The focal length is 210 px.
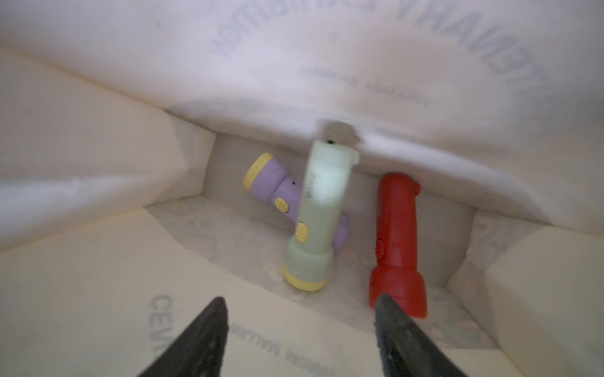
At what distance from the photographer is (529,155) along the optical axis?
0.374ft

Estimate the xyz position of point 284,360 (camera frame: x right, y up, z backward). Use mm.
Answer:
(-11, -115, -151)

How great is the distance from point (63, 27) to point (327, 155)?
0.456 ft

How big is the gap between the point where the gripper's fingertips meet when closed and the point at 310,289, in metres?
0.101

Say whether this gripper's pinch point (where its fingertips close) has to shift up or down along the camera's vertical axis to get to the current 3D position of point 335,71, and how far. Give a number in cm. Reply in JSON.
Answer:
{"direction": "up", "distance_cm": 10.5}

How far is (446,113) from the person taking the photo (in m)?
0.112

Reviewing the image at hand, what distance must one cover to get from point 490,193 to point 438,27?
0.162 m

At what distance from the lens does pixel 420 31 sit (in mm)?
74

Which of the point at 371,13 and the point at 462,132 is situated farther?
the point at 462,132

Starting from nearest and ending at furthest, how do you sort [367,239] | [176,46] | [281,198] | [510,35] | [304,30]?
[510,35], [304,30], [176,46], [281,198], [367,239]

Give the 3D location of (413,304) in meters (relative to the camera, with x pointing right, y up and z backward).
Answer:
(0.090, -0.088, -0.169)

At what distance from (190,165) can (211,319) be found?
138 millimetres

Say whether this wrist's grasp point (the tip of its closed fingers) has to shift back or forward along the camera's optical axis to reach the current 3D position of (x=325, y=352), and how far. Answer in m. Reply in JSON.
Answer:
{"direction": "forward", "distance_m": 0.067}

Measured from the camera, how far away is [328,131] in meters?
0.174

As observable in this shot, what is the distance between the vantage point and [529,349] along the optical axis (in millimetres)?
126

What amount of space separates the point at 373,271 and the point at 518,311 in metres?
0.092

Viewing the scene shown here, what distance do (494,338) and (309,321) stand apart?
14.3 cm

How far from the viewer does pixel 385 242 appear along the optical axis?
19.5 centimetres

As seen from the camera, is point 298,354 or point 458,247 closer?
point 298,354

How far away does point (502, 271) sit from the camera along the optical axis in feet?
0.497

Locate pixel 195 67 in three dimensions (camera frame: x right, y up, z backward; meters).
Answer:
(-0.063, 0.067, -0.127)

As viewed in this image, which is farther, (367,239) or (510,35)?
(367,239)

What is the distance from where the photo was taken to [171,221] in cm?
20.1

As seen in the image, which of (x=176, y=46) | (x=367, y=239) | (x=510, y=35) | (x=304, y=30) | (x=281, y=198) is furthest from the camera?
(x=367, y=239)

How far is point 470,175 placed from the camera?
0.165 metres

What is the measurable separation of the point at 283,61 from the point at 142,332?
0.170 metres

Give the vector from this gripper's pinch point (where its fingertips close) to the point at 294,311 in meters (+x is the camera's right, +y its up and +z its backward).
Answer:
(-0.006, -0.050, -0.088)
